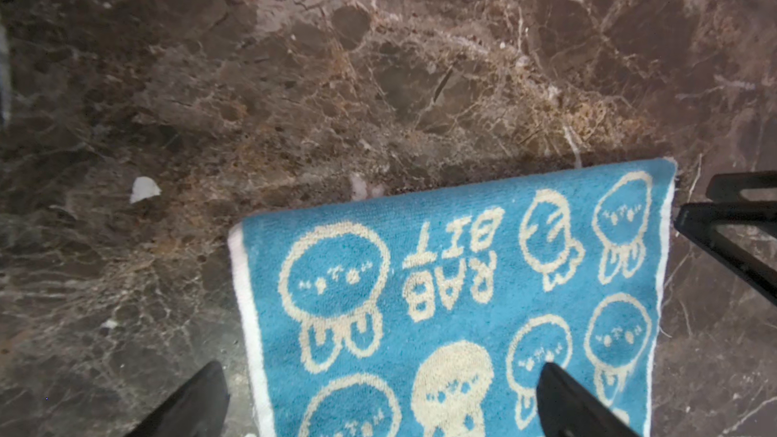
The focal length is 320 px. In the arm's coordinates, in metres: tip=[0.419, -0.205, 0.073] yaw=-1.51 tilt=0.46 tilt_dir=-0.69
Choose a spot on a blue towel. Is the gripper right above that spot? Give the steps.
Blue towel: pixel (411, 302)
Where the gripper would land: (336, 303)
Offset right in the image ≈ 0.036 m
Offset up in the image ≈ -0.004 m
Image right, in the arm's axes = (cos(yaw), sin(yaw)) = (cos(-1.51), sin(-1.51)) = (0.061, -0.998)
Image up, in the arm's axes = (-sin(yaw), cos(yaw)) = (0.998, 0.061)
Move = offset right × image right + offset up × image up = 0.036 × (0.061, -0.998) + (-0.004) × (0.998, 0.061) = (-0.002, -0.036) m
Target = tip + move = (0.419, -0.205) + (-0.002, -0.036) = (0.417, -0.241) m
Distance to move = √((-0.002)² + (-0.036)²) = 0.036 m
Lined up (within 0.02 m)? 0.036 ≥ 0.02, so no
